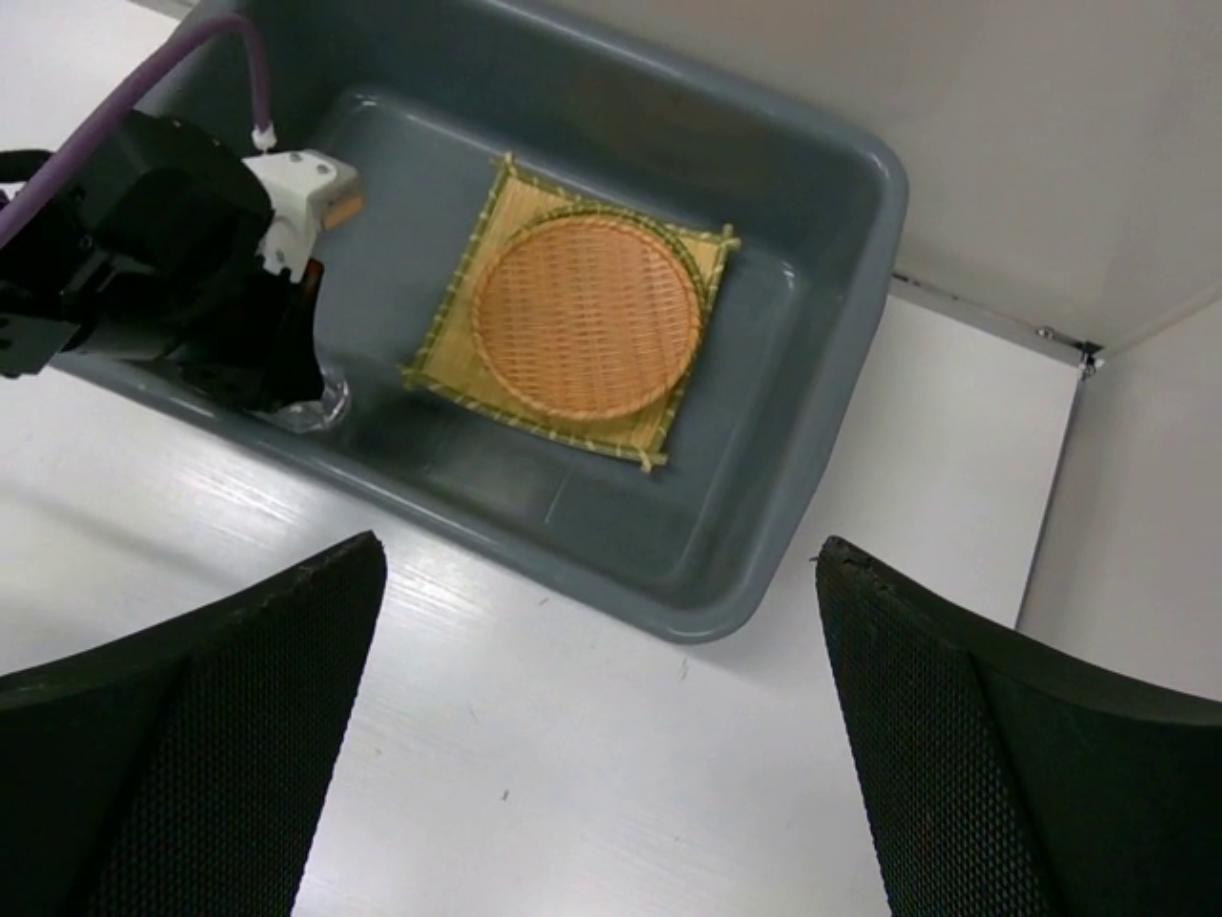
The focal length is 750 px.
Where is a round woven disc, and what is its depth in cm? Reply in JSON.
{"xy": [587, 304], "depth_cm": 59.9}
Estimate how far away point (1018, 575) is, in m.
0.599
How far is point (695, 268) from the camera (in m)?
0.614
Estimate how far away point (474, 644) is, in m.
0.566
